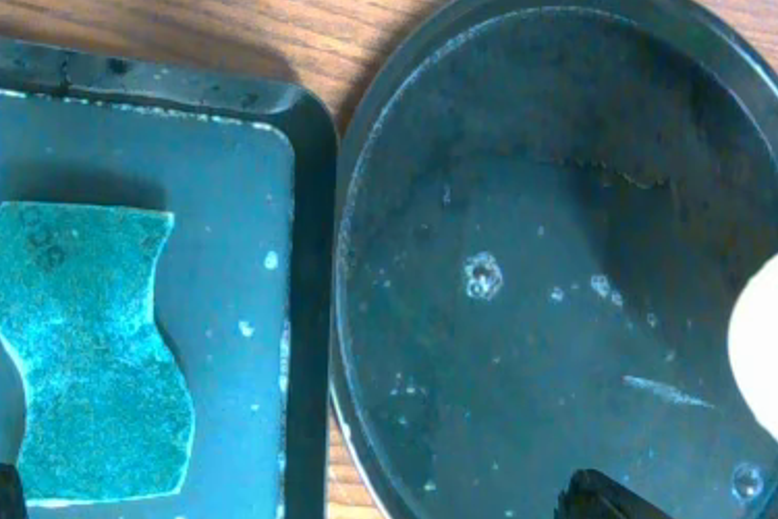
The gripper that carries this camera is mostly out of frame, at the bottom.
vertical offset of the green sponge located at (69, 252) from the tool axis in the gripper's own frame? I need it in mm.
39 millimetres down.
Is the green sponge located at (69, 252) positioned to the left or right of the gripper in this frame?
Left.
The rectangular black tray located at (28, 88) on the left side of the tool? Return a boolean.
True
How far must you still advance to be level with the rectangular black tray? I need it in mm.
219 millimetres.
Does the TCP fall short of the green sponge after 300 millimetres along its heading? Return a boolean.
False
